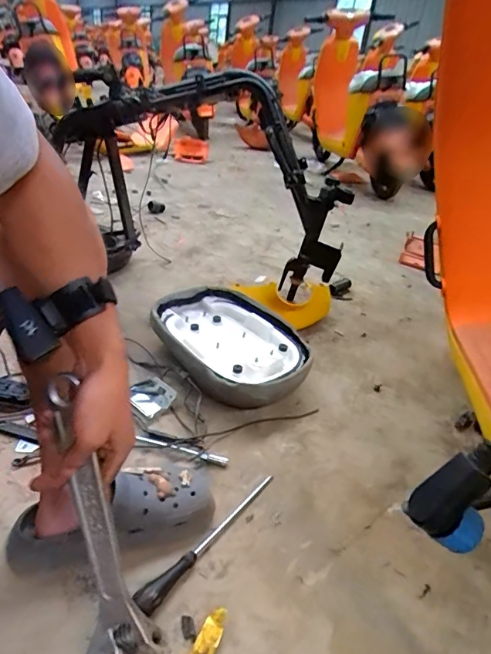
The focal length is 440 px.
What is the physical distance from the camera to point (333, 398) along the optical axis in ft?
3.063

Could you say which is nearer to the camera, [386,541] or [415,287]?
[386,541]

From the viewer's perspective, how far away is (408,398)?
96.2 cm

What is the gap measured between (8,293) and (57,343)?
0.203 ft

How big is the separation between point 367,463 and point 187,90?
2.895 feet

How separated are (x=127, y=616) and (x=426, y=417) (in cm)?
68.3

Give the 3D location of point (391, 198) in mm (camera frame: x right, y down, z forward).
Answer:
(755, -664, 2253)

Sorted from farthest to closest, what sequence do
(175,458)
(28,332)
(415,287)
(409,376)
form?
(415,287)
(409,376)
(175,458)
(28,332)

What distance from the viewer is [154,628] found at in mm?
448

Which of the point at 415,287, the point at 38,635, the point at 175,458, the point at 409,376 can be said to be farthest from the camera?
the point at 415,287

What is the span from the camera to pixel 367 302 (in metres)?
1.329

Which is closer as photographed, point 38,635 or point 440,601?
point 38,635

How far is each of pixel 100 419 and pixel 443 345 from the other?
978mm

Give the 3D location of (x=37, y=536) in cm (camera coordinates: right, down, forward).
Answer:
(-27.1, 27.3, 56.7)

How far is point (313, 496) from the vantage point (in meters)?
0.716

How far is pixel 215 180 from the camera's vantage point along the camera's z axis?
2197mm

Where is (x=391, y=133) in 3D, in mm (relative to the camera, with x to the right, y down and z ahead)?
(628, -830, 1873)

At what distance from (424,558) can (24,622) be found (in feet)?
1.804

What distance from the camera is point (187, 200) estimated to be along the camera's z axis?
6.390ft

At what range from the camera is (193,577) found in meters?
0.583

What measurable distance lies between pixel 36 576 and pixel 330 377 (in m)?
0.662

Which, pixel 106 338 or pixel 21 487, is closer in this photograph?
pixel 106 338

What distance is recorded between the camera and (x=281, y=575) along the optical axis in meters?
0.601
